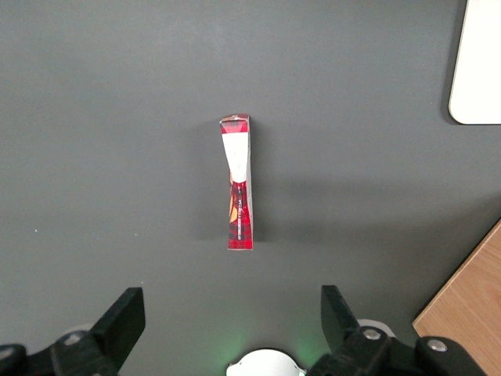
fingertip distance (the red cookie box located at (239, 182)) ... 12.3 inches
